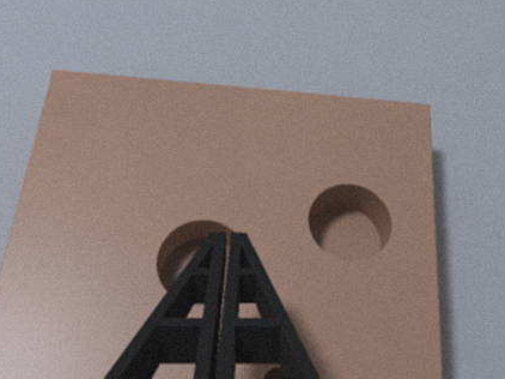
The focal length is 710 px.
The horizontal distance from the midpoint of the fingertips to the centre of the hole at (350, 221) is 4 centimetres.
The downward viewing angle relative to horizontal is 64°.
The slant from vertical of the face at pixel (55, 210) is 90°.
